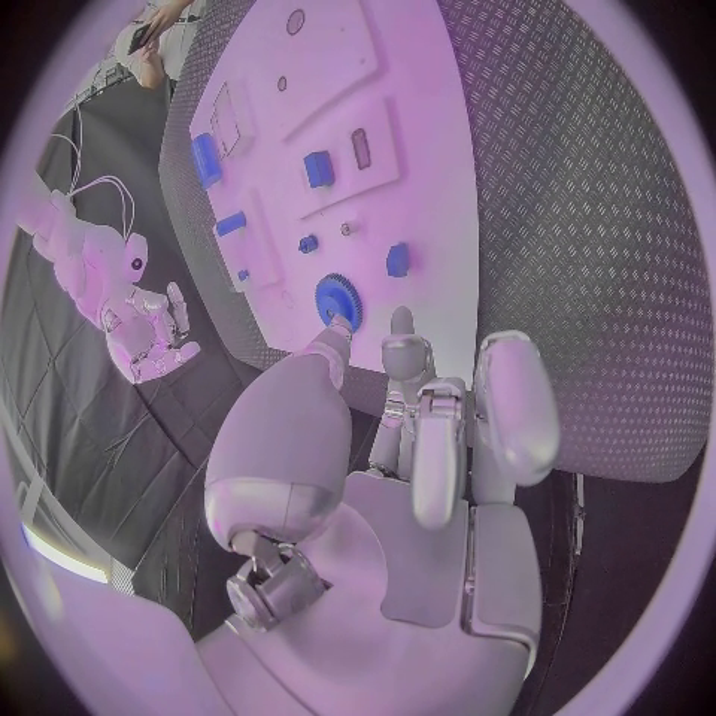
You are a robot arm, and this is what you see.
> What's the range from the camera to the spot at pixel (272, 275)?
[1] 111 millimeters [2] 535 millimeters [3] 243 millimeters
3
> What's the range from the camera to the spot at pixel (361, 331)?
[1] 235 millimeters [2] 402 millimeters [3] 686 millimeters
1
> What's the range from the camera to the spot at pixel (243, 285)?
[1] 292 millimeters [2] 612 millimeters [3] 139 millimeters
1
> What's the range from the camera to the spot at pixel (378, 228)?
[1] 274 millimeters [2] 154 millimeters
2
> What's the range from the camera to the spot at pixel (448, 249)?
[1] 134 millimeters [2] 75 millimeters
1
> What's the range from the camera to the spot at pixel (312, 176)?
[1] 129 millimeters [2] 435 millimeters [3] 290 millimeters [4] 194 millimeters
1
